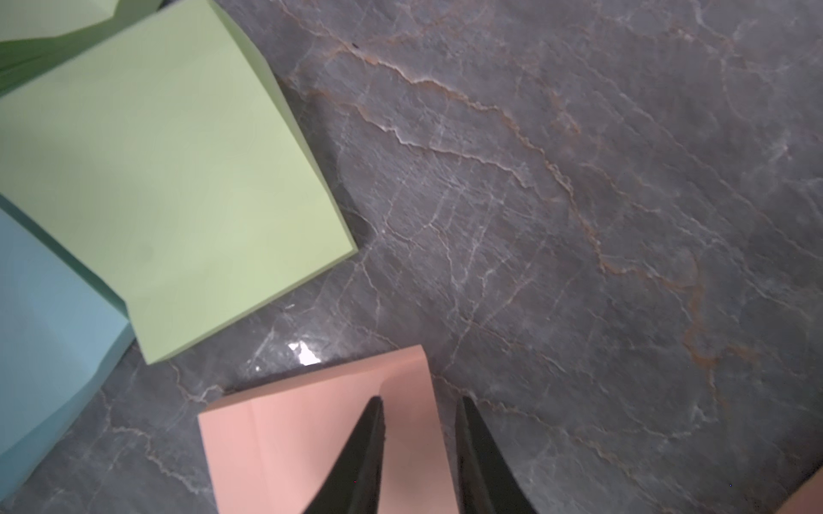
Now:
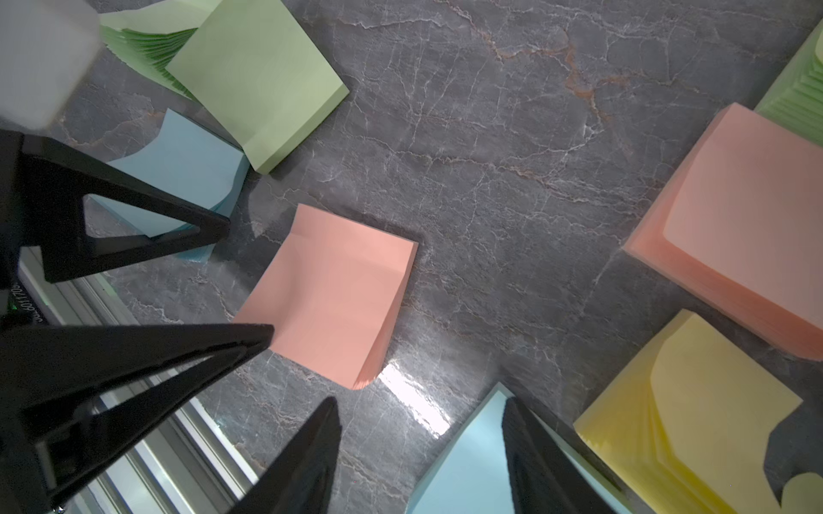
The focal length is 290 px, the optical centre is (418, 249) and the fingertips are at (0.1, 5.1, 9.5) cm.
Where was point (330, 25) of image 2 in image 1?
[338, 113]
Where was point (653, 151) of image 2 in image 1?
[769, 464]
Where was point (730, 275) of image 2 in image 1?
out of view
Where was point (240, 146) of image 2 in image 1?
[118, 297]
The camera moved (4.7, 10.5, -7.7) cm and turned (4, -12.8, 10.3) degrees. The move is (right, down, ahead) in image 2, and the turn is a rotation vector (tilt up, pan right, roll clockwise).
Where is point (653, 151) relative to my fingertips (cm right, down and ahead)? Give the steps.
Match in image 1: (769, 464)
Lens distortion: small
Corrected for the turn = (769, 464) rotated by (-4, 12.8, -10.3) degrees = (1095, 496)
Parallax in x = 1095 - 653 = 442 px
Pixels from centre = 1095 - 418 = 677 px
Depth = (focal length · move right - pixels from centre · move ahead) / parallax = (290 · 4.7 - 677 · (-7.7)) / 442 = (1363 - (-5212.9)) / 442 = 6575.9 / 442 = 14.9 cm
Right of the camera ≈ 12.1 cm
Down from the camera ≈ -4.7 cm
From the fingertips = (right, down, depth) - fingertips = (12.1, -4.7, 14.9) - (0.1, 5.1, 9.5) = (12.0, -9.8, 5.4) cm
Would the fingertips close on that exact spot? no
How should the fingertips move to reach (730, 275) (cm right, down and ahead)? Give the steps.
Match in image 1: out of view, so can't triangulate
Depth by eye ≈ 11.7 cm
Right of the camera = (x - centre x) · depth / focal length = (730 - 418) · 11.7 / 290 = 12.6 cm
Down from the camera = (y - centre y) · depth / focal length = (275 - 249) · 11.7 / 290 = 1.0 cm
From the fingertips = (right, down, depth) - fingertips = (12.6, 1.0, 11.7) - (0.1, 5.1, 9.5) = (12.5, -4.1, 2.2) cm
Would the fingertips close on that exact spot? no
